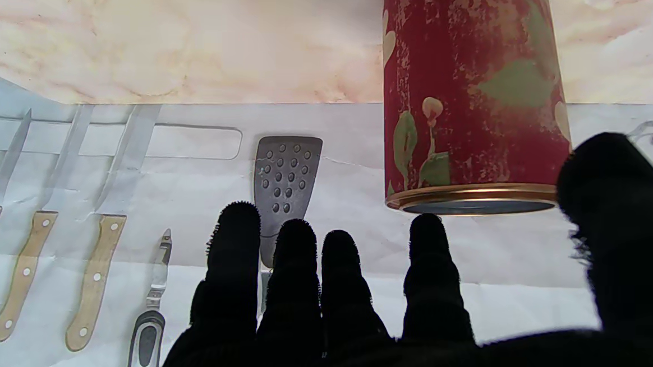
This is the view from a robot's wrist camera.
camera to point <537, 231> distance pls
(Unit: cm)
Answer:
36.3 cm
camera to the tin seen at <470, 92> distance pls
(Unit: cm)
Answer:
14.5 cm
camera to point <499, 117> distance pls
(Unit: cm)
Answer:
14.0 cm
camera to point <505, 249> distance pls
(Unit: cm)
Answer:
35.6 cm
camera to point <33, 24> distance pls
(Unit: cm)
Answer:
29.2 cm
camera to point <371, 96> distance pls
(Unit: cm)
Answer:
37.9 cm
